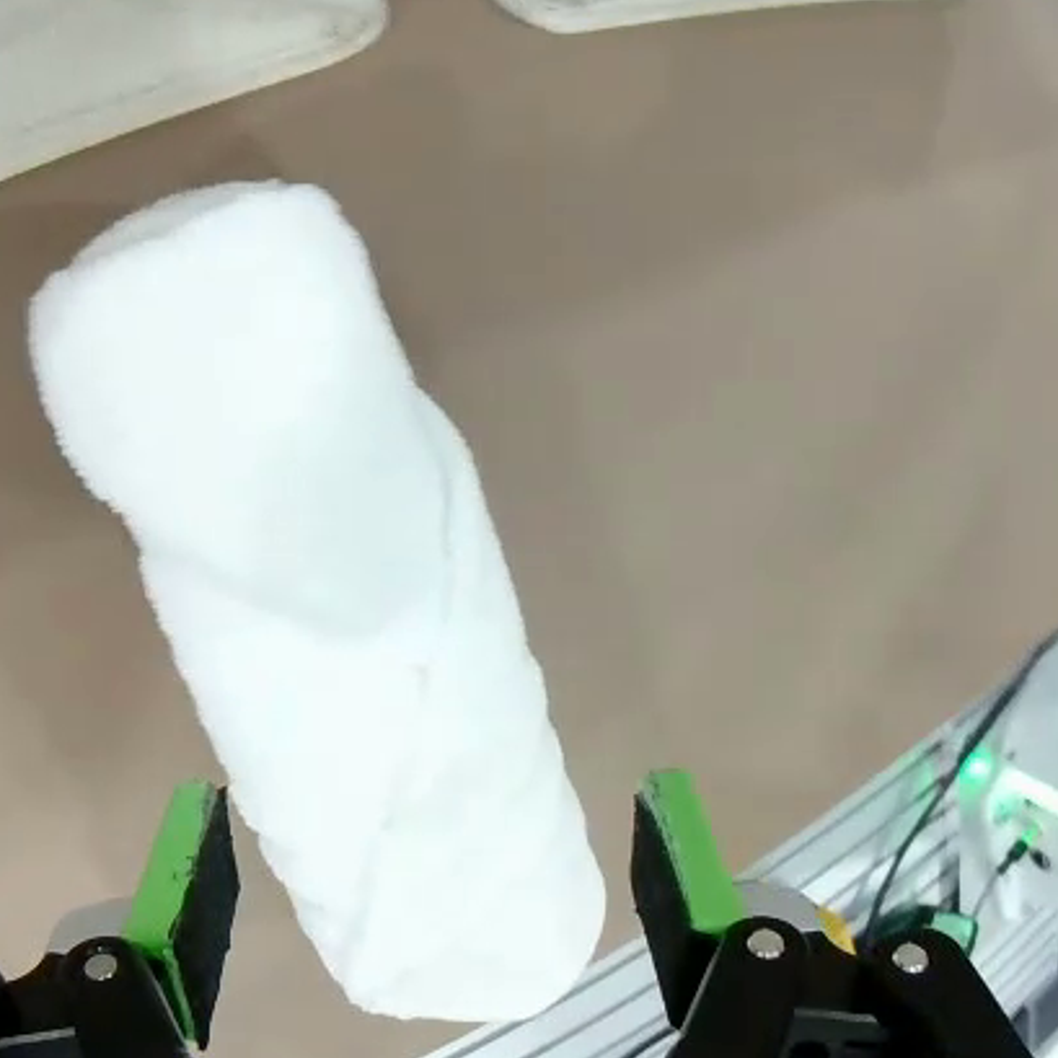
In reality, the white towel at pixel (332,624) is 8.0 cm wide.
